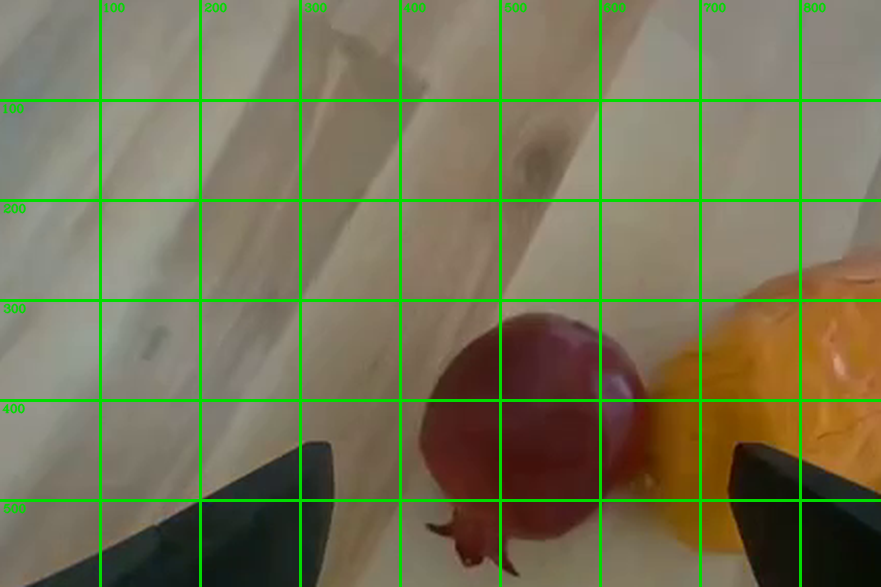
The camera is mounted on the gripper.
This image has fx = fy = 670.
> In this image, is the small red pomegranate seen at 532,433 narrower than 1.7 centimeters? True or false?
false
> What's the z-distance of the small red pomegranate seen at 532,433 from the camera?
12.7 centimeters
